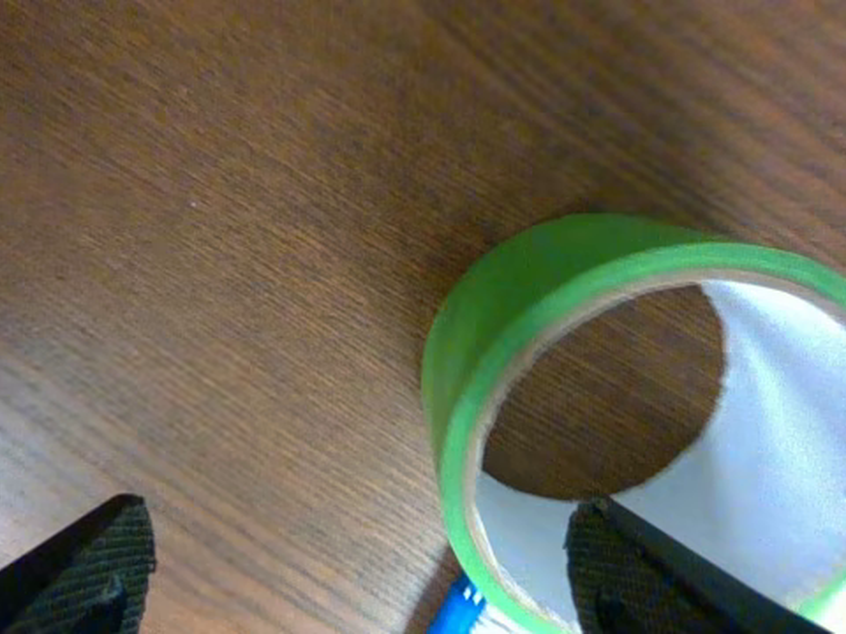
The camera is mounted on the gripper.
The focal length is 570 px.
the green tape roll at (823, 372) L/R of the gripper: right
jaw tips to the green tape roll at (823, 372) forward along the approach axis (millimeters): 26
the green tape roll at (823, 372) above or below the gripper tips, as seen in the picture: above
